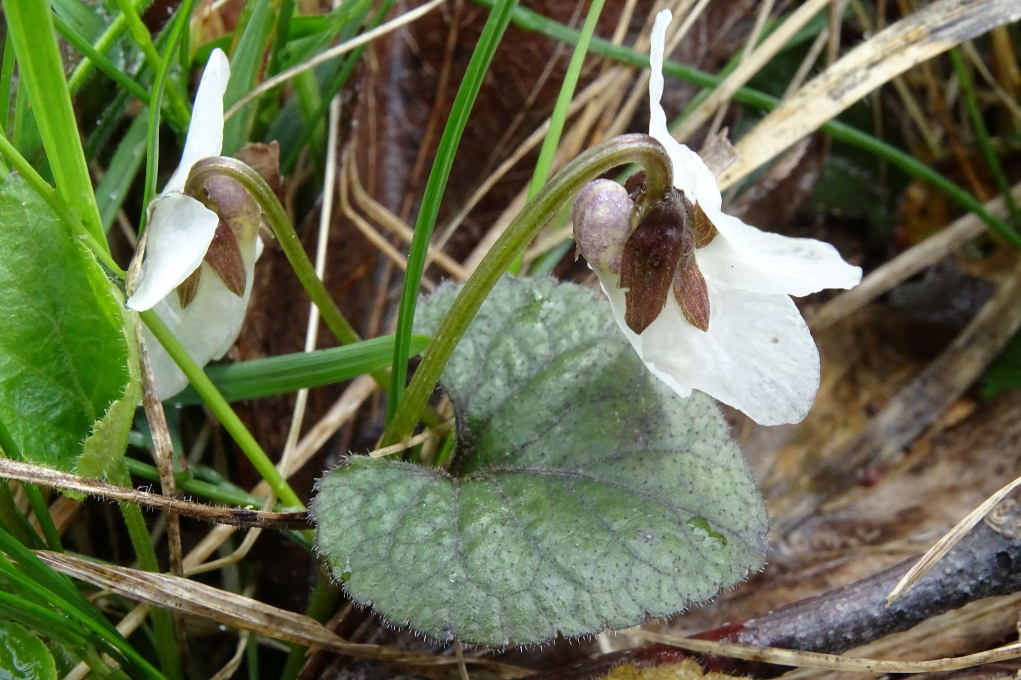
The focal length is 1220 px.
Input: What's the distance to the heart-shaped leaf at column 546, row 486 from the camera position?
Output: 7.1 cm or so.
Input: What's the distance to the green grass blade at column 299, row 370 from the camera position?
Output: 7.7 cm or so.
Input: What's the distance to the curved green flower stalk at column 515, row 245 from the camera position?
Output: 6.6 cm or so.
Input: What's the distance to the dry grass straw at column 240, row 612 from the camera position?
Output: 7.1 cm or so.
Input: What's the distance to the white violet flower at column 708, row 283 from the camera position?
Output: 6.8 cm or so.
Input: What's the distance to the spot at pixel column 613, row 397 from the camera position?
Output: 7.4 cm or so.
